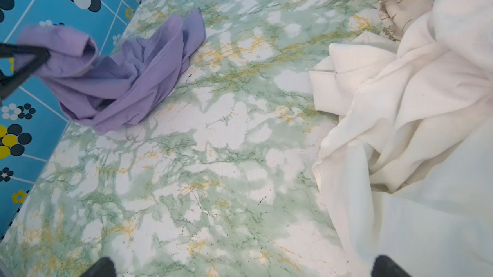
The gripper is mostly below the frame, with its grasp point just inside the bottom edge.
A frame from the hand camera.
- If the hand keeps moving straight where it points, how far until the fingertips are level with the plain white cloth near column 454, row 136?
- about 10.9 centimeters
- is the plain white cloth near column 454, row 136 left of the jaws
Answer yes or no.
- no
